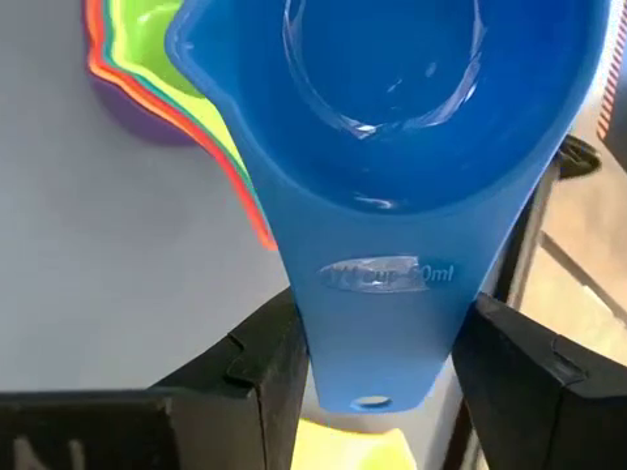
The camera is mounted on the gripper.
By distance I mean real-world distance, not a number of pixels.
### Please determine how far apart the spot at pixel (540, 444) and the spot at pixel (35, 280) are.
20.8 centimeters

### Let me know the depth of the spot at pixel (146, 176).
22.5 centimeters

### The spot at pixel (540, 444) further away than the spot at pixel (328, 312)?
No

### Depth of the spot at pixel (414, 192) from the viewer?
6.8 centimeters

